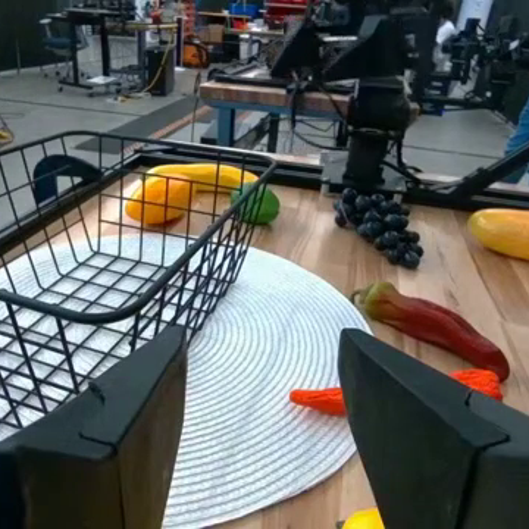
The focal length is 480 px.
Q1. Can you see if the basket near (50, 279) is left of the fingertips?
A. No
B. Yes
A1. B

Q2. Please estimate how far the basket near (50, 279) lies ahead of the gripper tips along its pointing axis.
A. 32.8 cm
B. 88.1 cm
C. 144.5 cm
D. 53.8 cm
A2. A

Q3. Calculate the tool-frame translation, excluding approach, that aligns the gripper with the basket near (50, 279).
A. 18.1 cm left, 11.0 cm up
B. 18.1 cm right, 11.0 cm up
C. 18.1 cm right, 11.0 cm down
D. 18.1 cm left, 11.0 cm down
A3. D

